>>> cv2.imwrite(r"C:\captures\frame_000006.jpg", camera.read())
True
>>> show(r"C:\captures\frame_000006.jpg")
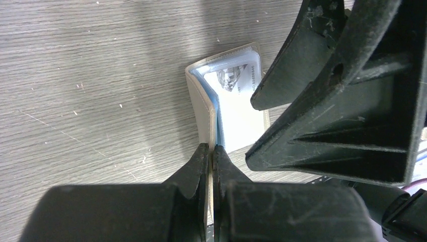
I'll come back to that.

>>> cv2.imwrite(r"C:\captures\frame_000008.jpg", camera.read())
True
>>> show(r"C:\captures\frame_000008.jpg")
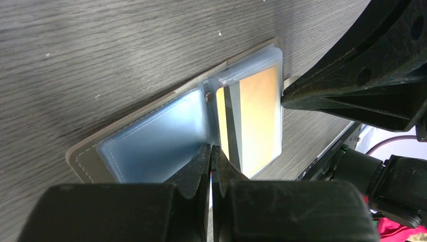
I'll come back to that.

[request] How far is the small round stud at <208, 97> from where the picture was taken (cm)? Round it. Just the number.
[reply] 13
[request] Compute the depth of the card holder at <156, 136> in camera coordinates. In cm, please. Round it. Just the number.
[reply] 12
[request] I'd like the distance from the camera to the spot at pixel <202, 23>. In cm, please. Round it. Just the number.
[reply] 12
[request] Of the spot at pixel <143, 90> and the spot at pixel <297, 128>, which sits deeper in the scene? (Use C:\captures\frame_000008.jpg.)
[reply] spot at pixel <297, 128>
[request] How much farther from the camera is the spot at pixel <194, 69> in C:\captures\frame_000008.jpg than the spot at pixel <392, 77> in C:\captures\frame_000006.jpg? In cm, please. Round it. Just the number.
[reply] 5
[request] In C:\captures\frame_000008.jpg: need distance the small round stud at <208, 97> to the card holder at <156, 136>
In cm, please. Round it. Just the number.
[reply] 4
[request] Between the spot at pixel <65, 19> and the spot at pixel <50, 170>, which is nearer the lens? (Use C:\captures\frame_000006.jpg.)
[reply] spot at pixel <65, 19>
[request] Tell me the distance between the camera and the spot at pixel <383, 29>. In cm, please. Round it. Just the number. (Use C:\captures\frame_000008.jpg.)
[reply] 10
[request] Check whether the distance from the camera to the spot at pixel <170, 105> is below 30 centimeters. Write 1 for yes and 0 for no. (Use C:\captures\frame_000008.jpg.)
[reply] 1
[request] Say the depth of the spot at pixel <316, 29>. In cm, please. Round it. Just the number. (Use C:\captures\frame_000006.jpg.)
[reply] 13
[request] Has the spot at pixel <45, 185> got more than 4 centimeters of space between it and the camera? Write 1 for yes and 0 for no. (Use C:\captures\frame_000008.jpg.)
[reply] 1
